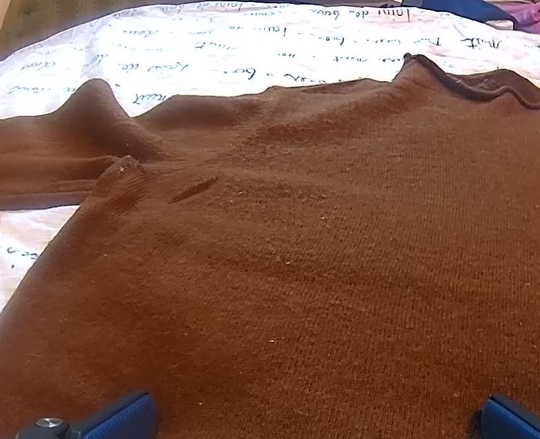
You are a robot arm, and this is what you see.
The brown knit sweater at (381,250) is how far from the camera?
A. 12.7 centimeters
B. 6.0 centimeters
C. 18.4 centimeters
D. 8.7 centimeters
C
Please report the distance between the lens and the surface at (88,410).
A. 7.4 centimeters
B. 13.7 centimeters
B
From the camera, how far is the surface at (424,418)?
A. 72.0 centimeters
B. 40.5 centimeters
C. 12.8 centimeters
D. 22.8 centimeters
C
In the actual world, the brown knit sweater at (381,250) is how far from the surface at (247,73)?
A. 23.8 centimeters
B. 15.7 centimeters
A
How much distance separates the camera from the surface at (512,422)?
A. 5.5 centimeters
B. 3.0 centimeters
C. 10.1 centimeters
C
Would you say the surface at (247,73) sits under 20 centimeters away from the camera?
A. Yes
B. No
B
